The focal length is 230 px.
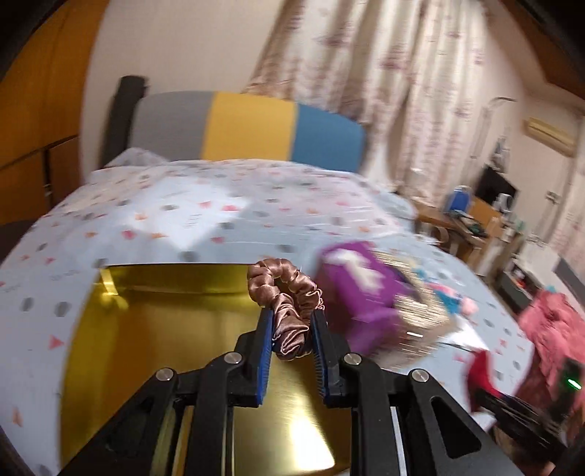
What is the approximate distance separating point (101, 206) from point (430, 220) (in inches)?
55.40

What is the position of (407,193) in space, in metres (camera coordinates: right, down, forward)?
(0.688, -0.372, 1.168)

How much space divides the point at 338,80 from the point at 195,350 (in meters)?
1.316

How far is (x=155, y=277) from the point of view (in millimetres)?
278

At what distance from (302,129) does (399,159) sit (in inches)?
25.96

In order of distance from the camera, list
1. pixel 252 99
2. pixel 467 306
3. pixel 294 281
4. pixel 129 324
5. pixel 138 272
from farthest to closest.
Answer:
pixel 252 99 > pixel 467 306 > pixel 138 272 > pixel 129 324 > pixel 294 281

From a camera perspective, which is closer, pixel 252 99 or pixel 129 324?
pixel 129 324

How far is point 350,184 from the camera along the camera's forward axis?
0.858 meters

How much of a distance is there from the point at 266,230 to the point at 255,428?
42.1 cm

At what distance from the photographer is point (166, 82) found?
2.583 feet

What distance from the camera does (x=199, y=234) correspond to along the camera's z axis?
438mm

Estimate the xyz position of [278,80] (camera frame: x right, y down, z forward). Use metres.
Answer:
(-0.065, -0.907, 0.902)

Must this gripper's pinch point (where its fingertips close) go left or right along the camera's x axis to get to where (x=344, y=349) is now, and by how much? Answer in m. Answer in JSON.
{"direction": "right", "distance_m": 0.022}

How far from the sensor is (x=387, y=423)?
43 mm

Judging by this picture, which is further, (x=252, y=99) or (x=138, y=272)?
(x=252, y=99)

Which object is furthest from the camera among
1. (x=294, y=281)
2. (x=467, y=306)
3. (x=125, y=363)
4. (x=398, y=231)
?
(x=398, y=231)

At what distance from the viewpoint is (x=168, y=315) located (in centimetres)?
26.9

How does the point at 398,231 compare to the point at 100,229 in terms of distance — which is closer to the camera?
the point at 100,229

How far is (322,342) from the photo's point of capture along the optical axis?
8.7cm

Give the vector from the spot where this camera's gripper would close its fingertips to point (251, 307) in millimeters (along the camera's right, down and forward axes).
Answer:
(-58, 41, 192)

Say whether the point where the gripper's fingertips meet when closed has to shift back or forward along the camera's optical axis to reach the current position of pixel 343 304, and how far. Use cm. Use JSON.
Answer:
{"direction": "forward", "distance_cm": 8.1}

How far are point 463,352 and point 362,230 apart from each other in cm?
43.8

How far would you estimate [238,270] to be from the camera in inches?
12.38

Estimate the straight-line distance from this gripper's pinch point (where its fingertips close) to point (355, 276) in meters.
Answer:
0.116

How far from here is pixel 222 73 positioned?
0.853 metres

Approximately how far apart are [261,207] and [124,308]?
474 millimetres

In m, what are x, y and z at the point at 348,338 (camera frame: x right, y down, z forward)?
(0.056, 0.079, 0.201)
